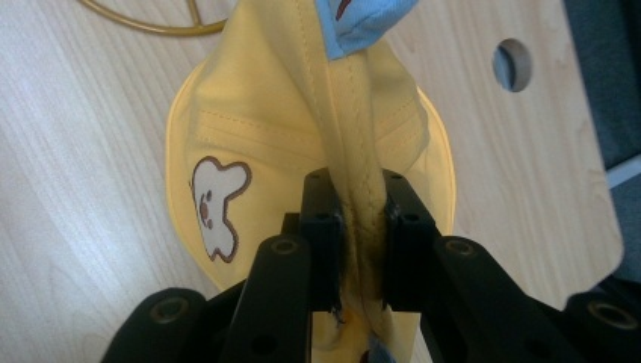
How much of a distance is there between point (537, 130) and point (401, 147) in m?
0.253

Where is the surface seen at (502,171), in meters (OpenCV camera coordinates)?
(0.171, -0.009, 0.305)

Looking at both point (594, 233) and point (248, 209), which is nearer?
point (248, 209)

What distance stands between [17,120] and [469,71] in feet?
1.069

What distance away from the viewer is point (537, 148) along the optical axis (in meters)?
0.320

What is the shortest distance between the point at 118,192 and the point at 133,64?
8.0 centimetres

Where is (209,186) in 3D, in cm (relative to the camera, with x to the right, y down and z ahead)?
(-4.8, 0.3, 14.4)

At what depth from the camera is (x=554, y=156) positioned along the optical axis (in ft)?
1.075

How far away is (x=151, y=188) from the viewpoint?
20.8 centimetres

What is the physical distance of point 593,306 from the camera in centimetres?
5.8

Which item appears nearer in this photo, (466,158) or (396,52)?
(396,52)

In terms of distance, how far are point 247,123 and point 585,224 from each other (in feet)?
1.267

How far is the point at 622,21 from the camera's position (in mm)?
1287

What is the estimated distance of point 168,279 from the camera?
21.1 centimetres

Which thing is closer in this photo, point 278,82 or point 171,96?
point 278,82

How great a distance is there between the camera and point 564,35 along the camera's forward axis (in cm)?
32.7

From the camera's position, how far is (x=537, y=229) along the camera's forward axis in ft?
1.060

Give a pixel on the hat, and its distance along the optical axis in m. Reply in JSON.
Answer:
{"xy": [303, 136], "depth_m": 0.117}
